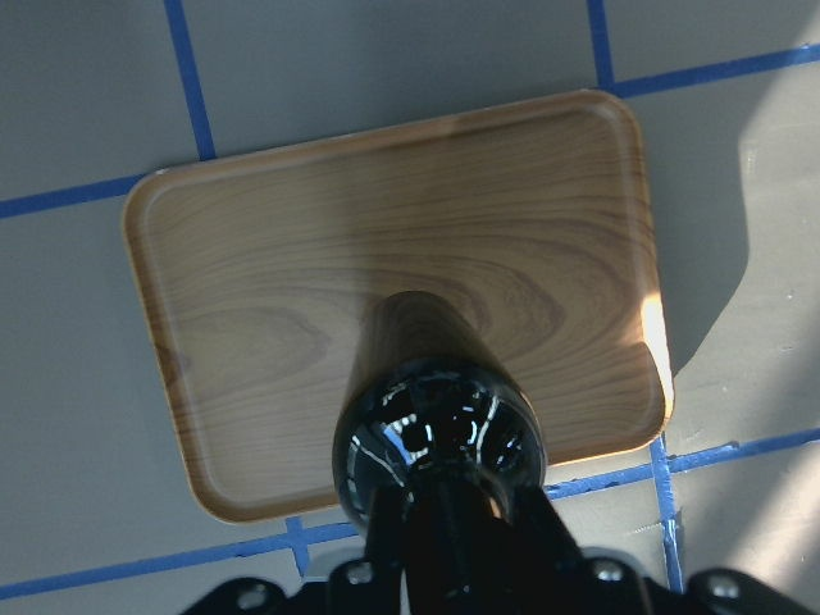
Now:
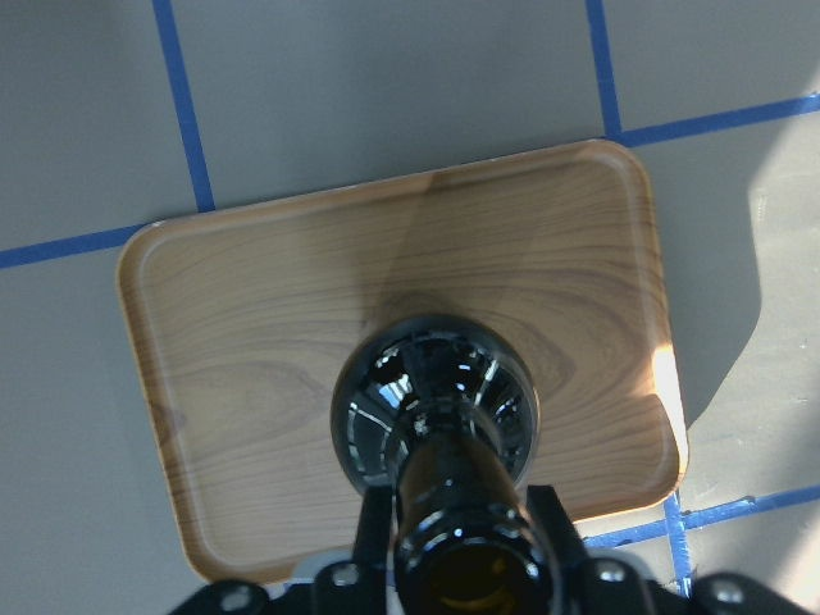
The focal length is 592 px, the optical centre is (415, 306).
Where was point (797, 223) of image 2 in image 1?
[787, 175]
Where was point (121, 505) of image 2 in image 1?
[130, 444]
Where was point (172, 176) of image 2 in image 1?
[174, 126]
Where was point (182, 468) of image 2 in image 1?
[188, 409]
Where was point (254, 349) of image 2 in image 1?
[255, 295]
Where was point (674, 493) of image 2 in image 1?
[660, 437]
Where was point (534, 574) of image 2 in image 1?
moved
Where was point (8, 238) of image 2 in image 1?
[17, 187]
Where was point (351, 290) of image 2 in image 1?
[349, 238]
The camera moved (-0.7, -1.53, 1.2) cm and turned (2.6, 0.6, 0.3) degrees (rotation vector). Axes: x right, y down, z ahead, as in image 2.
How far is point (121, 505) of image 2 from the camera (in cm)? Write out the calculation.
Same point in image 1: (130, 444)
Lens distortion: small
Corrected for the turn = (130, 444) rotated by (-2.6, -0.6, -0.3) degrees = (120, 475)
Disparity in y = 475 − 505 = -30 px
Pixels from centre = 475 − 306 = 169 px
Depth = (focal length × move down − pixels from centre × move ahead) / disparity = (592 × (-1.53) − 169 × 1.2) / (-30) = (-905.76 − 202.8) / (-30) = -1108.56 / (-30) = 37.0 cm
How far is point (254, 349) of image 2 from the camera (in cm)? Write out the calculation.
Same point in image 1: (255, 295)
Lens distortion: small
Corrected for the turn = (255, 295) rotated by (-2.6, -0.6, -0.3) degrees = (248, 323)
Disparity in y = 323 − 349 = -26 px
Pixels from centre = 323 − 306 = 17 px
Depth = (focal length × move down − pixels from centre × move ahead) / disparity = (592 × (-1.53) − 17 × 1.2) / (-26) = (-905.76 − 20.4) / (-26) = -926.16 / (-26) = 35.6 cm
